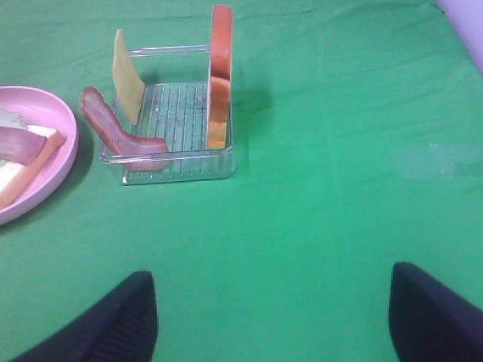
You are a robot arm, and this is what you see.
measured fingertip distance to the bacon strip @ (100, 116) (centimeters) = 36
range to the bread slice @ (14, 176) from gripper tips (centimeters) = 41
